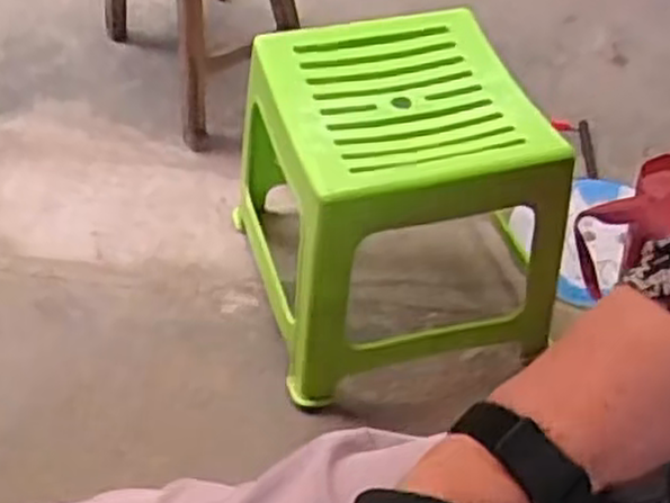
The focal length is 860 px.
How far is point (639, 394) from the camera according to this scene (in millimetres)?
362

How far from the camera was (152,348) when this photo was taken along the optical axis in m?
0.957

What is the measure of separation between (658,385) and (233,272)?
2.413ft

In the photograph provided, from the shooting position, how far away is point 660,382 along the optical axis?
363 mm

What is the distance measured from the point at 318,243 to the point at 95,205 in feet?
1.537

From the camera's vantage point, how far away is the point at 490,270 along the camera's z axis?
1.087m

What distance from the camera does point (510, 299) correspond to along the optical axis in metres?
1.055

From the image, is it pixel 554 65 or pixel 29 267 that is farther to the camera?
pixel 554 65

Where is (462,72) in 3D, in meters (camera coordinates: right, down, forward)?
(0.129, -0.181, 0.911)

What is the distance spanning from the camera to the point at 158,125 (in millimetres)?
1263

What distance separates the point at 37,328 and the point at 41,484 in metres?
0.193

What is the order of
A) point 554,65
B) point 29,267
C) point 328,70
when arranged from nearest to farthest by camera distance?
point 328,70 < point 29,267 < point 554,65

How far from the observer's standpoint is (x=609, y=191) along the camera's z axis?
117.5 centimetres

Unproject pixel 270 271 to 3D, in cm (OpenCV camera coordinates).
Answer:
(-7.5, 2.5, 98.8)

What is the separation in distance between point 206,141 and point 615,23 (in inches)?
26.28

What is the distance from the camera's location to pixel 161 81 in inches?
51.84

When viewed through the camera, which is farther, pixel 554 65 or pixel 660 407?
pixel 554 65

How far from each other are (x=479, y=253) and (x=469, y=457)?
0.764 m

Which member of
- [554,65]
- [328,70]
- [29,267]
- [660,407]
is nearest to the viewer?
[660,407]

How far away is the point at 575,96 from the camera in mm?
1296

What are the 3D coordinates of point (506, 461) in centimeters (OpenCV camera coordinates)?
(6.9, 8.6, 34.6)

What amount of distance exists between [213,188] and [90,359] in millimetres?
329

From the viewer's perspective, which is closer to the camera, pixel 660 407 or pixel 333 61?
pixel 660 407
